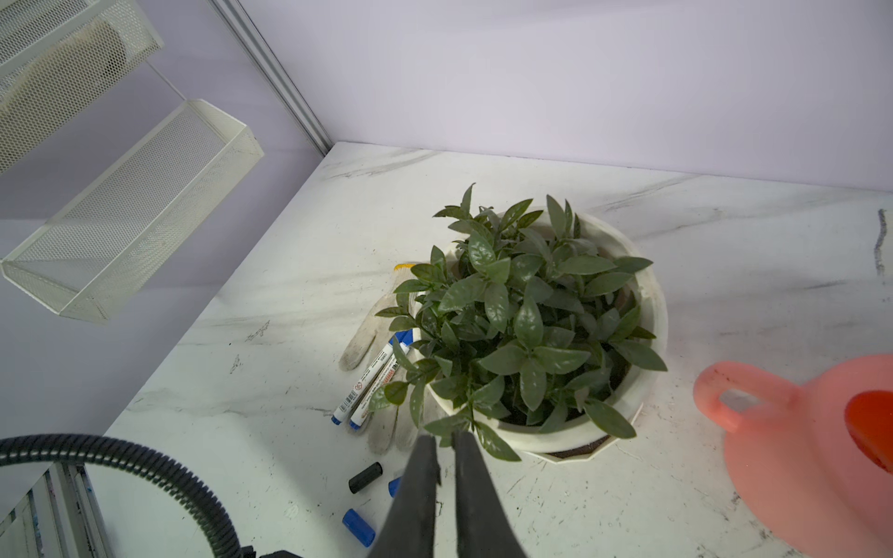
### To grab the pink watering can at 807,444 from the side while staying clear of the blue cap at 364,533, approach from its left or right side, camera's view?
Right

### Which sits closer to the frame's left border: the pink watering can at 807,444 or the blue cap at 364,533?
The blue cap

